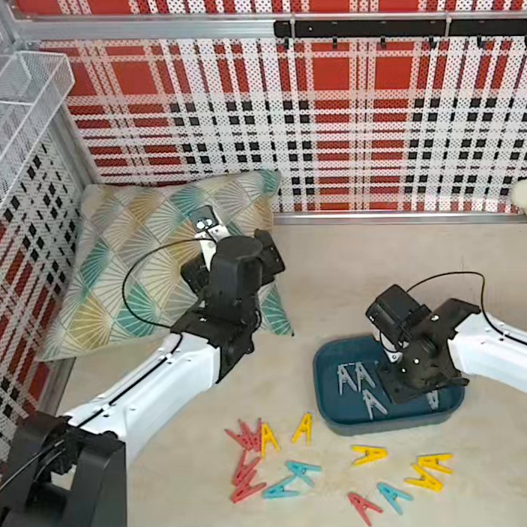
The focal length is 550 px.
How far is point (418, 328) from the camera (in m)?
0.662
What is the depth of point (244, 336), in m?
0.663
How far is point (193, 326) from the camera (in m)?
0.645
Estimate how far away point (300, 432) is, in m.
0.911
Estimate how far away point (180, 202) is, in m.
1.033
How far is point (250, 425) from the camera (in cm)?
92.3
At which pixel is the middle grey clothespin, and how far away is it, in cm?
(372, 403), 94.4 cm
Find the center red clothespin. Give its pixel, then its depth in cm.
(360, 503), 84.2 cm
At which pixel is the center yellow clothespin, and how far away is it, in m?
(370, 453), 0.890 m
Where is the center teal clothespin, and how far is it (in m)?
(391, 494), 0.849 m
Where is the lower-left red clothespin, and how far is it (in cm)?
(242, 488), 85.5 cm
